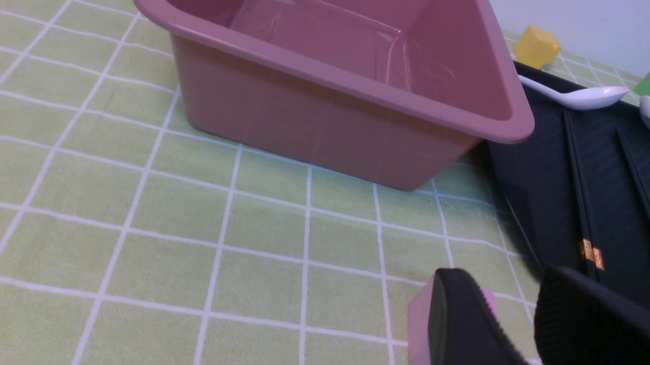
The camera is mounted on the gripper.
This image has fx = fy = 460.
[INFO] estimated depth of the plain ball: not in view
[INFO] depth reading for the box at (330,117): 26.4 cm
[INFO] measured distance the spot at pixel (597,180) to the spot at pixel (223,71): 35.0 cm
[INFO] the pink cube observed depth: 24.0 cm
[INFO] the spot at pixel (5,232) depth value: 21.4 cm
